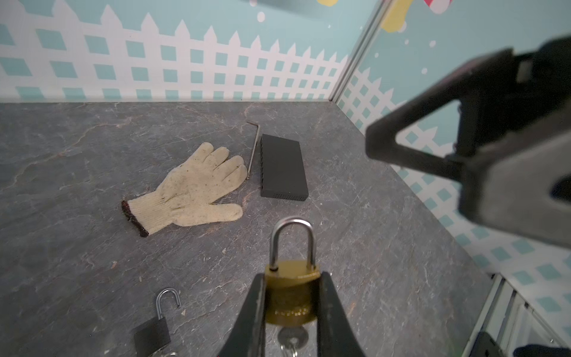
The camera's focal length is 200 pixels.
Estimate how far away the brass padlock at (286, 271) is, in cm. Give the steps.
Real span ~ 2.3 cm
Edge pixels: (265, 271), (319, 271)
Apparent span = 319 - 265 = 54 px
Depth = focal length * real span / apparent span = 200 * 2.3 / 54 = 8.5 cm
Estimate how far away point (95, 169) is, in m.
0.332
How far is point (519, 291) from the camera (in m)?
0.507
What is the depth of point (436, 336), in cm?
36.5
